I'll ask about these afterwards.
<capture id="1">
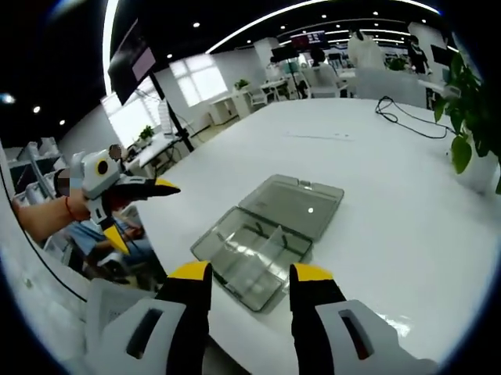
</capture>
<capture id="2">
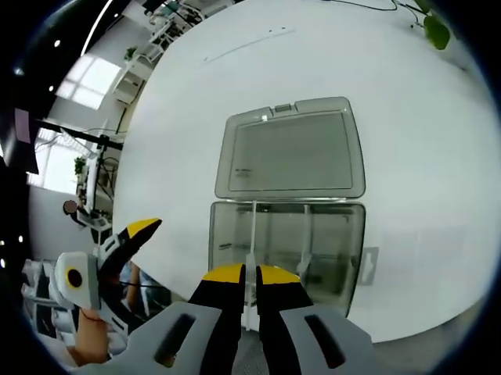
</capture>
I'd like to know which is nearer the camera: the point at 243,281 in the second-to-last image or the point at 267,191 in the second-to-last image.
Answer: The point at 243,281 in the second-to-last image.
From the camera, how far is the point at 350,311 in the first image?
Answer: I'd say 4.6 centimeters.
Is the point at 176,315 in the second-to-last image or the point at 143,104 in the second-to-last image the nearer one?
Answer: Going with the point at 176,315 in the second-to-last image.
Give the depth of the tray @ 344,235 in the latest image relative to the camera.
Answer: Close to 15.3 centimeters.
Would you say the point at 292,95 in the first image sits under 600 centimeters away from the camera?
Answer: yes
